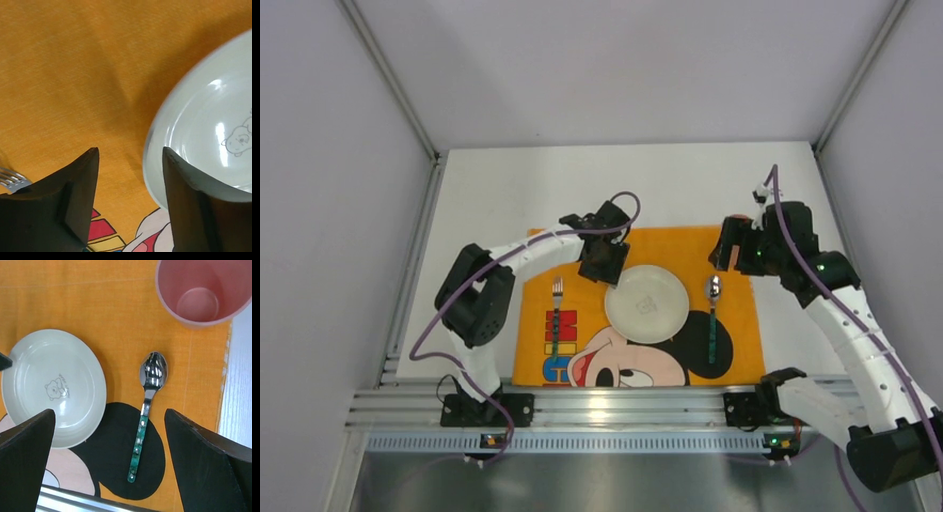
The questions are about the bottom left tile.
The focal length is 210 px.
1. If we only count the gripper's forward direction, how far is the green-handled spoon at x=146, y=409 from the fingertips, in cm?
9.8
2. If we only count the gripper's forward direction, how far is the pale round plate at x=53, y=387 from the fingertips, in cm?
15.4
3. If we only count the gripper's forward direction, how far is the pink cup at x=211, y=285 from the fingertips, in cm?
19.8
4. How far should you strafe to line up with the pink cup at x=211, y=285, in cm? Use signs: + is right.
13.2
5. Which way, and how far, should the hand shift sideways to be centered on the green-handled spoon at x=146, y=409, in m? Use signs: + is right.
0.053
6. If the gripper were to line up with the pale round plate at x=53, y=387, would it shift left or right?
left
